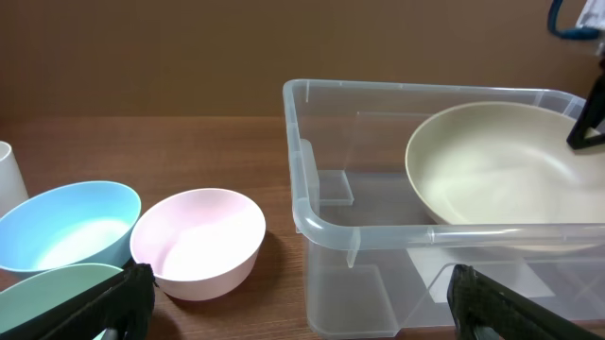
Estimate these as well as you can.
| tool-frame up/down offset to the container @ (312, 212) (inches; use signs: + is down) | +1 |
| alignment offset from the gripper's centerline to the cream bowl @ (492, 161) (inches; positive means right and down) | +9, +3 |
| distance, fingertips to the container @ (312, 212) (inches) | 3 |
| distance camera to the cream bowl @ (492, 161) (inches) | 15 |
